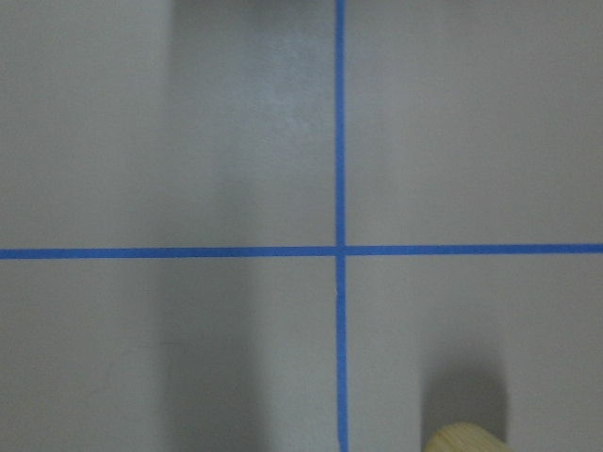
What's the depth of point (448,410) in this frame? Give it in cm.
Roughly 40.6 centimetres
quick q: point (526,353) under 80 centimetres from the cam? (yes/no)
Yes
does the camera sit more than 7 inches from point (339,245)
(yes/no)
Yes
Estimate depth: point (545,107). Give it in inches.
Roughly 17.4 inches
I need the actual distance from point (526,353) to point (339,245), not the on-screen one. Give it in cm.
Roughly 20.6 centimetres
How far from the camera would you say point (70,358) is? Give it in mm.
Roughly 414 millimetres
